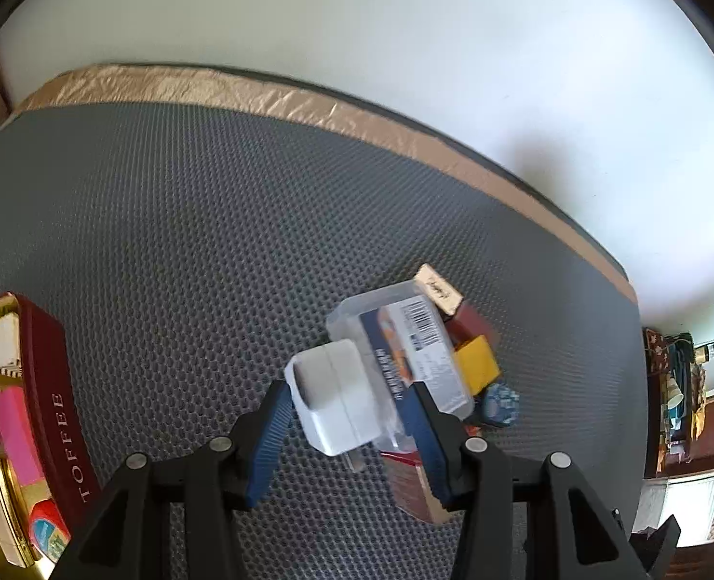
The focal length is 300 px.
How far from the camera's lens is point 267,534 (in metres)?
0.123

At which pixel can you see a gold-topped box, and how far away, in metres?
[437,289], 0.205 metres

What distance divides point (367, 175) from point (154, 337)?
0.682ft

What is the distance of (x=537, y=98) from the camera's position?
241 millimetres

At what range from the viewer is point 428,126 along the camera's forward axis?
1.060 ft

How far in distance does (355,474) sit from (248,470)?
0.379 feet

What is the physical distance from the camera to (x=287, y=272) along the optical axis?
189 millimetres

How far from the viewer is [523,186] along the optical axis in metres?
0.355

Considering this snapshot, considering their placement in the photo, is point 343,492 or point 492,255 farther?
point 492,255

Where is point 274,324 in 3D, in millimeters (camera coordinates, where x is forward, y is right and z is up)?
(175, -50, -21)

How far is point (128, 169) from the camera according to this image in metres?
0.174

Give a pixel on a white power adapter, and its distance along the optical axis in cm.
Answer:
(336, 399), 11.8 cm

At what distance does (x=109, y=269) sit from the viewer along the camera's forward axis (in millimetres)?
146

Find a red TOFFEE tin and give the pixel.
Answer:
(54, 399)

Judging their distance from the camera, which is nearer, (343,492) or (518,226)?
(343,492)

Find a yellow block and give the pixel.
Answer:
(478, 363)

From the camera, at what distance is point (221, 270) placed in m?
0.174

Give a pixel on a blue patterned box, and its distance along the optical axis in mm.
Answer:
(498, 404), 186 mm

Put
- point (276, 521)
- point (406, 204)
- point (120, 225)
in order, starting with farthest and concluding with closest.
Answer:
1. point (406, 204)
2. point (120, 225)
3. point (276, 521)

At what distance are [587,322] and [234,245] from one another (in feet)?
1.334

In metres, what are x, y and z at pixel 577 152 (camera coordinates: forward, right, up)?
(0.278, 0.290, 0.185)

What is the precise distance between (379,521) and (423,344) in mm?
119

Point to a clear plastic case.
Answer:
(404, 346)
